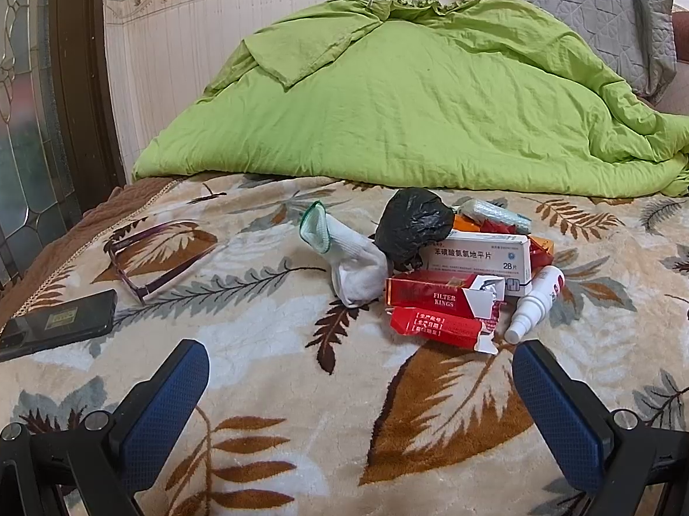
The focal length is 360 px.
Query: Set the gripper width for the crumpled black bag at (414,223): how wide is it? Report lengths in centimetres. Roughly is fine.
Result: ~7 centimetres
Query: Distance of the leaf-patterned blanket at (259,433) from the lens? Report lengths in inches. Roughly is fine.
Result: ~7 inches
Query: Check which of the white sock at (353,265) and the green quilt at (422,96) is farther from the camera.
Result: The green quilt
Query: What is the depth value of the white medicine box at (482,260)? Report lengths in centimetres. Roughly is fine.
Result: ~30 centimetres
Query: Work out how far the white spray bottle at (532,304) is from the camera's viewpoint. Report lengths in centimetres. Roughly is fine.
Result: ~28 centimetres
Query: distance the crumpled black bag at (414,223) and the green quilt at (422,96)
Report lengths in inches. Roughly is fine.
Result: ~17 inches
